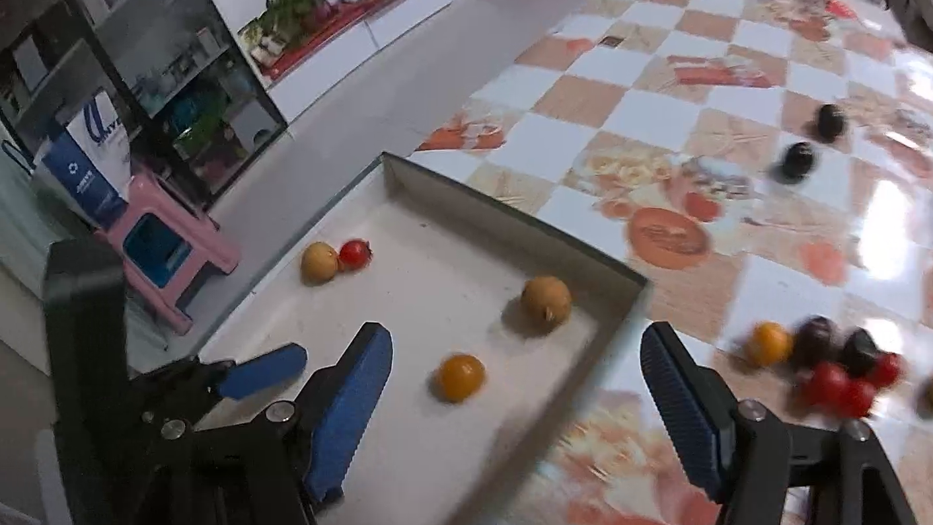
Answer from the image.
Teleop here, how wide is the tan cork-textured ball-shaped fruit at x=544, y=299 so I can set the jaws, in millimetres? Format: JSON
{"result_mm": 26}
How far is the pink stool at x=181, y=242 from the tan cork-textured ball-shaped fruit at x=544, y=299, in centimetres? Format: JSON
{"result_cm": 141.4}
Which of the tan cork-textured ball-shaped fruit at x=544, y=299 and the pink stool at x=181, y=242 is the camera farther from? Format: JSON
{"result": "pink stool"}
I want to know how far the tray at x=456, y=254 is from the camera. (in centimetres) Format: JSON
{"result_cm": 24.9}
